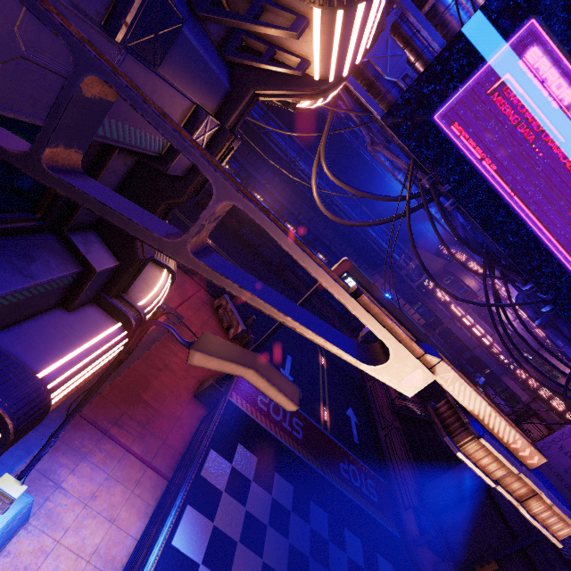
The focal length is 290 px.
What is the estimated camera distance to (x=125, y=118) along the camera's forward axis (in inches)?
86.0

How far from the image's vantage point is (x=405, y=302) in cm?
3312

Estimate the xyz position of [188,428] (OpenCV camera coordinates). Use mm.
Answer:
(-3128, 4628, 9227)

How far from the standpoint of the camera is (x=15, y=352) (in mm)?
2920

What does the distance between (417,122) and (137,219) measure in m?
9.35

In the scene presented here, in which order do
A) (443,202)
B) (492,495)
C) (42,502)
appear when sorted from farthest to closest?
1. (492,495)
2. (443,202)
3. (42,502)

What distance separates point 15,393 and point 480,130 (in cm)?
1069

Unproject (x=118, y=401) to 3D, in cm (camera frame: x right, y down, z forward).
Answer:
(-482, 336, 823)

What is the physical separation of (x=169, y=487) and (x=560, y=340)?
16.0m

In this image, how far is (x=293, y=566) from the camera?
8625 mm

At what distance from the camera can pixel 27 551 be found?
5141 mm

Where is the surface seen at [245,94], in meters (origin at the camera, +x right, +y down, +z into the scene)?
(-0.43, -2.09, 3.12)

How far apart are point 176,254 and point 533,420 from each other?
4032 centimetres

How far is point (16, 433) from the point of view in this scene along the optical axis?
2568mm

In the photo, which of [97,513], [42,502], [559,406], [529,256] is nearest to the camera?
[42,502]

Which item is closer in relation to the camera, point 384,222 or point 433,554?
point 384,222

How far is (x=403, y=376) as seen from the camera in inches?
42.8

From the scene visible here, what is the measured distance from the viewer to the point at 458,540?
14797 millimetres

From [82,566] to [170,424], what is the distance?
141 inches

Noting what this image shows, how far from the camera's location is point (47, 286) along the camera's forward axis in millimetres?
3076

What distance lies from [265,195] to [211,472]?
89.9 ft

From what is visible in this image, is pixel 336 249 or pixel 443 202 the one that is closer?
pixel 443 202

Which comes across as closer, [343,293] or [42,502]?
[343,293]
